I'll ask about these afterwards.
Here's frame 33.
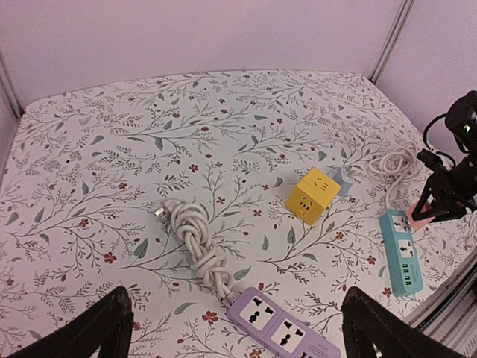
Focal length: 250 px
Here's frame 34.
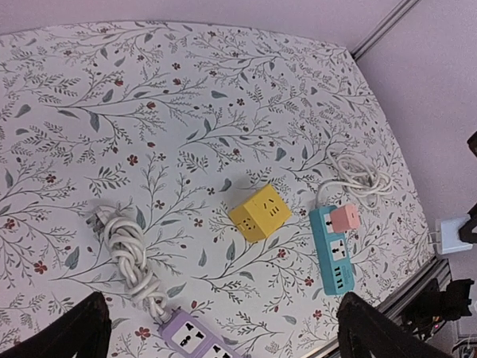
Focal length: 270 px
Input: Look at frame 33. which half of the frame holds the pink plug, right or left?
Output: Right.
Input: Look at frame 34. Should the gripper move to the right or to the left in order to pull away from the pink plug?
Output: Left.
